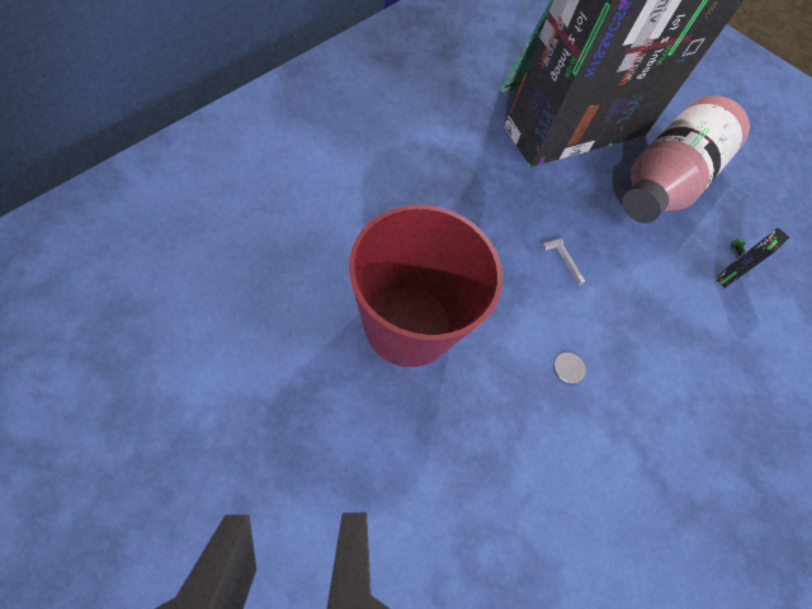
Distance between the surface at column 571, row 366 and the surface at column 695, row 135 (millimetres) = 206
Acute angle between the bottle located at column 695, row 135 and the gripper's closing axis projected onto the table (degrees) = 46
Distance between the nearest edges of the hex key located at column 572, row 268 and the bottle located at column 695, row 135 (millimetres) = 56
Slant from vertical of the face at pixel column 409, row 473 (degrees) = 90
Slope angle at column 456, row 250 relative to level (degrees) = 80
